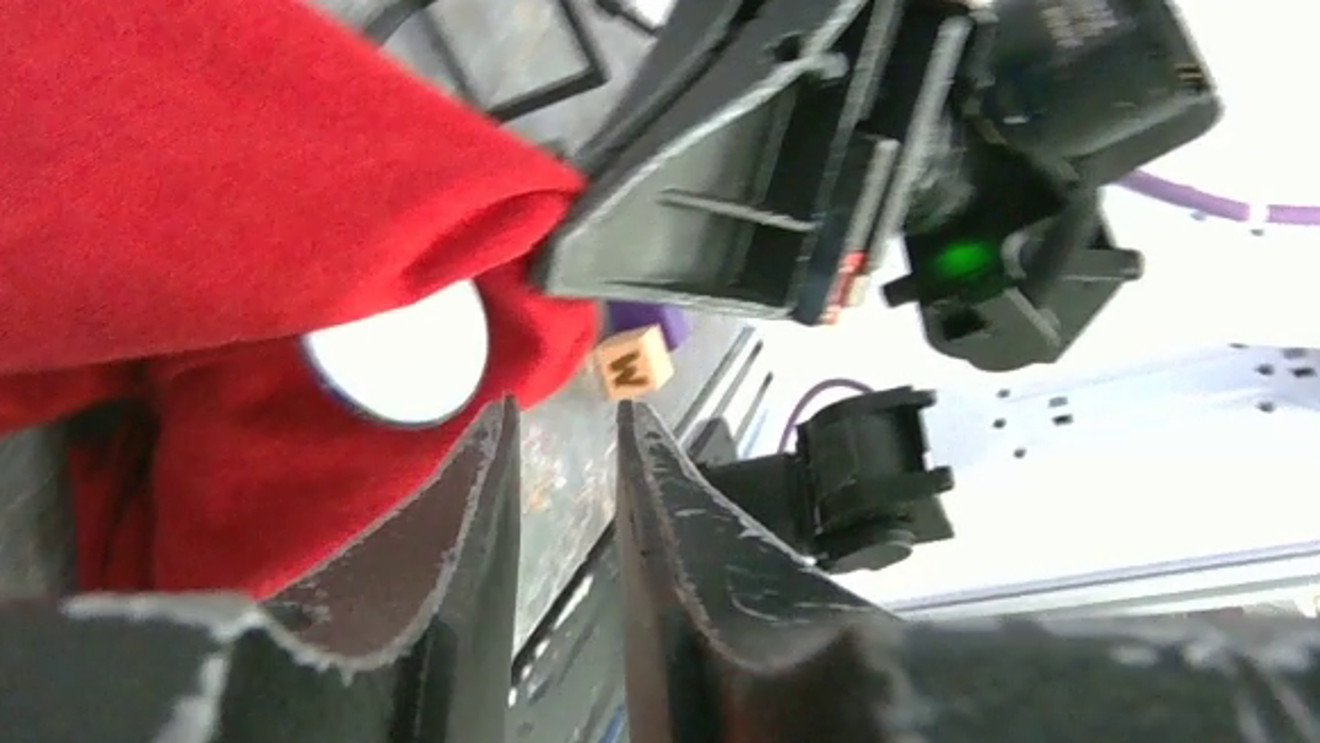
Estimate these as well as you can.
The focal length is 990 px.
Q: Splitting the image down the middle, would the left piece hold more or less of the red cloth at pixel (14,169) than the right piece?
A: more
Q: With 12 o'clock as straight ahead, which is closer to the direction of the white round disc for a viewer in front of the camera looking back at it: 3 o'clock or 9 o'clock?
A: 3 o'clock
